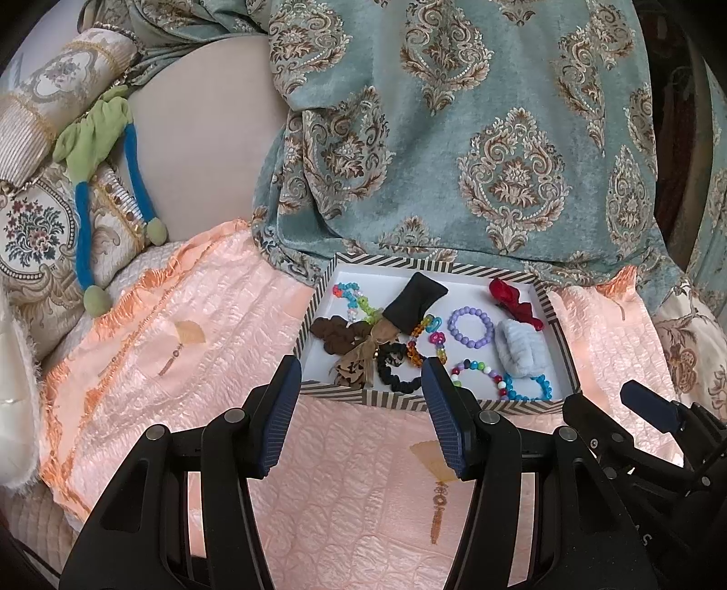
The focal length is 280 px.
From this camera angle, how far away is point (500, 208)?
42.3 cm

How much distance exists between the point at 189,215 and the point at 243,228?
0.690 feet

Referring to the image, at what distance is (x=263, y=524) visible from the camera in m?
0.172

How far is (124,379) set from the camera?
27.6 cm

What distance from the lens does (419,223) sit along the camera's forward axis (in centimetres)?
45.9

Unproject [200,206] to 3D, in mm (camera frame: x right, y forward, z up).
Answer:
(-388, 580, 224)

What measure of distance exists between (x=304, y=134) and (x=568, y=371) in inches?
20.11

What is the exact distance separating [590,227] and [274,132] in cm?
62.7

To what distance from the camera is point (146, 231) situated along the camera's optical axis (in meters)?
0.581

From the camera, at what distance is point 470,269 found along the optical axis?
0.406 metres

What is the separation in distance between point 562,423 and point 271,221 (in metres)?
0.539

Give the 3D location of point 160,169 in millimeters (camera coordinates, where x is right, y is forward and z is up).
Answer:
(-512, 529, 328)

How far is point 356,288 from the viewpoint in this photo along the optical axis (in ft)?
1.340

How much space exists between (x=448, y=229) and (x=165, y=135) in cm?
68.8

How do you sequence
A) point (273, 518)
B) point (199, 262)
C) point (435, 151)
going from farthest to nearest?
1. point (199, 262)
2. point (435, 151)
3. point (273, 518)

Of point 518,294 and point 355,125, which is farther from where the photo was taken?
point 355,125

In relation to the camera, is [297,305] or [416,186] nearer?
[297,305]

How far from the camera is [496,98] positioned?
358mm

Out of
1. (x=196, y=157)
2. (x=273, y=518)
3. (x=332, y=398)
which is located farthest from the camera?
(x=196, y=157)

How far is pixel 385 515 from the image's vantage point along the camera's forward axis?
186 mm

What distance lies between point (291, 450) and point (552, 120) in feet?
2.007

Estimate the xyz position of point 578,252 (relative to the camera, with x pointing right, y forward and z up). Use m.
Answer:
(0.411, 0.405, 0.086)

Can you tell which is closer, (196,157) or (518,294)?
(518,294)
